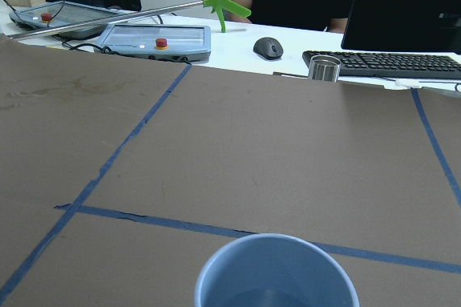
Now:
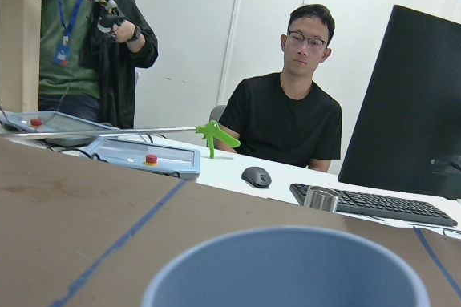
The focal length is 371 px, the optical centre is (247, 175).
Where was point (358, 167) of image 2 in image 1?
[361, 32]
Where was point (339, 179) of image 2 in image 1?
[342, 47]
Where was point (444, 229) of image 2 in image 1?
[457, 84]
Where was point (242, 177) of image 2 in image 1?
[254, 50]
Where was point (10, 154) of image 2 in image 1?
[30, 58]
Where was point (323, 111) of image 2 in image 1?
out of view
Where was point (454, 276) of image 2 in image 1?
[438, 132]
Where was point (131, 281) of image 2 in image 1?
[147, 161]
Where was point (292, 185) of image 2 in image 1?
[304, 53]
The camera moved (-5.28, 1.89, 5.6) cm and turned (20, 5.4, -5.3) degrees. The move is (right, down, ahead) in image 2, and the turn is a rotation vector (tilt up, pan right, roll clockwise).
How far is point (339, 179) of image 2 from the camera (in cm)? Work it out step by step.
In image 1: (342, 47)
Lens distortion: small
Corrected for the turn = (342, 47) rotated by (-20, -5.4, 5.3) degrees = (306, 189)
Disparity in x = 306 - 339 = -33 px
Pixels from centre = 306 - 247 = 59 px
Depth = (focal length · move right - pixels from centre · move ahead) / disparity = (371 · (-5.28) - 59 · 5.6) / (-33) = (-1958.88 - 330.4) / (-33) = -2289.28 / (-33) = 69.4 cm
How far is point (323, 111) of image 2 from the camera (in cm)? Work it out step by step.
In image 1: out of view, so can't triangulate
Estimated depth ≈ 146.8 cm
